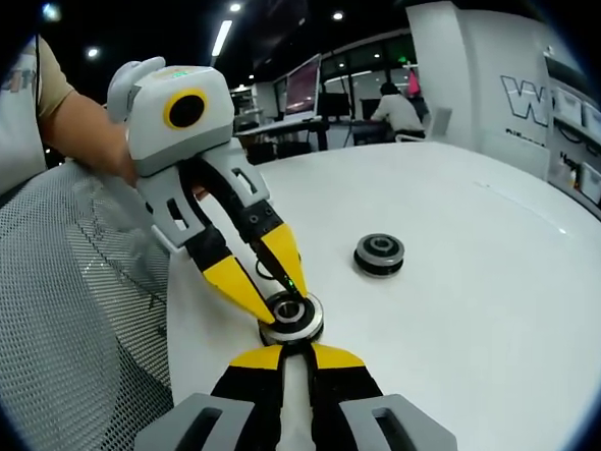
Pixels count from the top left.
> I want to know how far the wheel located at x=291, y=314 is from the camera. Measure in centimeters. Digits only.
12.5
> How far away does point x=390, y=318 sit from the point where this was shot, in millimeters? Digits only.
128
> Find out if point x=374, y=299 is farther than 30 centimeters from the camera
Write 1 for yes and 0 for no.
0
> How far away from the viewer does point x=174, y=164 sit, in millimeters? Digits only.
120
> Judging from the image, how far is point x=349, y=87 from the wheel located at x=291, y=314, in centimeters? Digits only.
437.5
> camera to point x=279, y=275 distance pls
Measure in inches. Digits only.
5.3
